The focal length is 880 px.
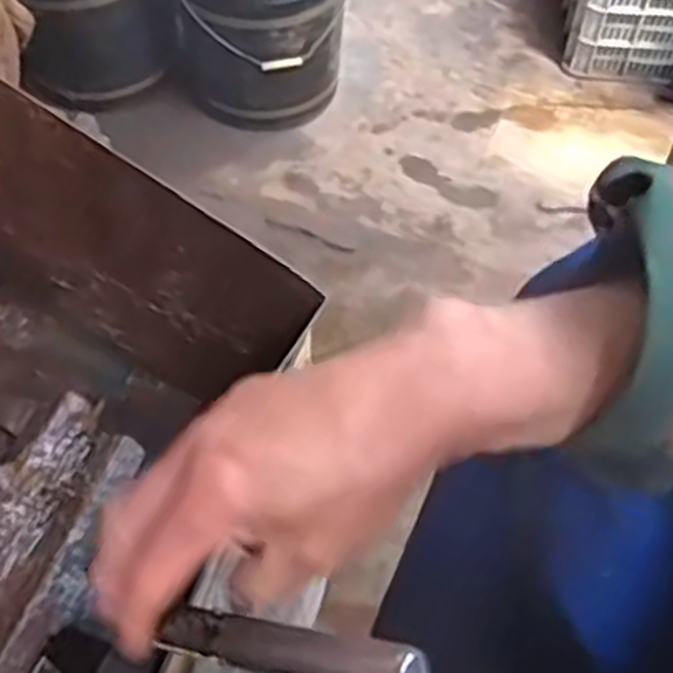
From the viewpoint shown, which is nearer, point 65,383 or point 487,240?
point 65,383

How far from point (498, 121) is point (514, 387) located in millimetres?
1706

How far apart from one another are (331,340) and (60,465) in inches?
45.54

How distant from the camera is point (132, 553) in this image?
34.9 cm

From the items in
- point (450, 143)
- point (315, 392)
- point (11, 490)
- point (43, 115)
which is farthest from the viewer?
point (450, 143)

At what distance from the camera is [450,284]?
1.655m

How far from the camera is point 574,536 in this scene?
0.401 meters

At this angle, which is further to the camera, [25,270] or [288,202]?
[288,202]

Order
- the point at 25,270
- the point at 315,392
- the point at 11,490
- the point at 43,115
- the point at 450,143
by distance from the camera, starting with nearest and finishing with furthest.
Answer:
1. the point at 315,392
2. the point at 11,490
3. the point at 43,115
4. the point at 25,270
5. the point at 450,143

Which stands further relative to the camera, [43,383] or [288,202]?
[288,202]

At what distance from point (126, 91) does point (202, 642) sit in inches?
65.06

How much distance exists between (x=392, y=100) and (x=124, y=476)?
1685mm

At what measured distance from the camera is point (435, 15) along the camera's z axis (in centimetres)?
219.7

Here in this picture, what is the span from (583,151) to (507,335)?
5.367 ft

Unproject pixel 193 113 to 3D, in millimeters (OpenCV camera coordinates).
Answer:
(-314, -492, 1895)

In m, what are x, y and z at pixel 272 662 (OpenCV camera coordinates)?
(-0.025, 0.125, 0.346)

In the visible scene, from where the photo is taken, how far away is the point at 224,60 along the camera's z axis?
1.860 meters

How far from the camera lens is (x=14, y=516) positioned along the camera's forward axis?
16.78 inches

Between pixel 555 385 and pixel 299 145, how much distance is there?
166.0cm

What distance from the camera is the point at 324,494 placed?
0.319 meters

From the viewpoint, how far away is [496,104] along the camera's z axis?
196.2cm

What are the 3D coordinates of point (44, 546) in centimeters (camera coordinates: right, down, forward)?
(-14.0, 10.0, 42.0)

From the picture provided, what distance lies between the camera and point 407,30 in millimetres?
2160
